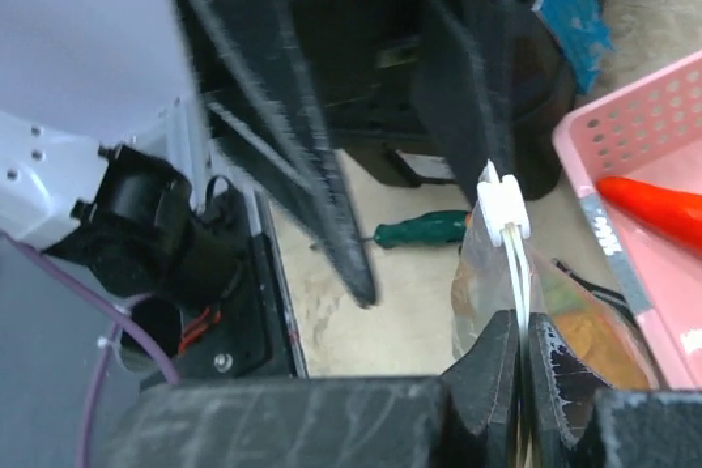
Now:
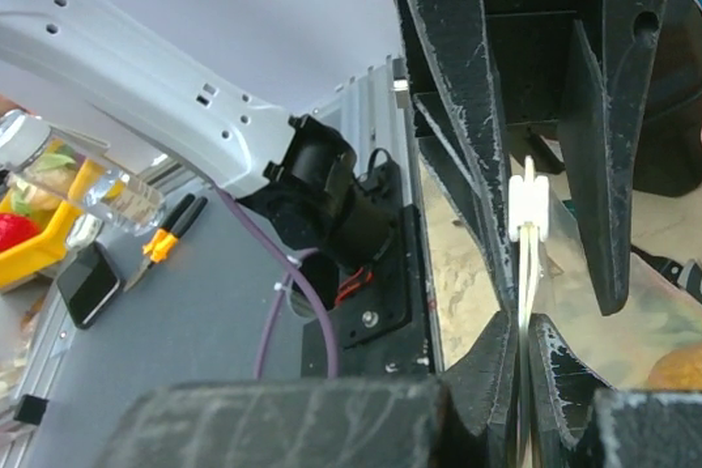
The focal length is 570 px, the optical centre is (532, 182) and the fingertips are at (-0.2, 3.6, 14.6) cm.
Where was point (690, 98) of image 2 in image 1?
[541, 105]
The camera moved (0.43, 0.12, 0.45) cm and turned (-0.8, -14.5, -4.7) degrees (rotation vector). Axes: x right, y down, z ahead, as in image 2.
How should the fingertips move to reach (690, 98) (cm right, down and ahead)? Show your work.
In image 1: (541, 105)
Lens distortion: small
Corrected for the turn = (541, 105) rotated by (0.8, 14.5, 4.7) degrees = (696, 101)
Parallax in x = 696 - 690 = 6 px, too small to triangulate
Depth ≈ 33.9 cm
Right of the camera = (x - centre x) · depth / focal length = (690 - 532) · 33.9 / 570 = 9.4 cm
Down from the camera = (y - centre y) · depth / focal length = (98 - 182) · 33.9 / 570 = -5.0 cm
From the fingertips = (right, down, depth) - fingertips = (9.4, -5.0, 33.9) - (-0.2, 3.6, 14.6) = (9.6, -8.6, 19.3) cm
Would the fingertips close on that exact spot? no
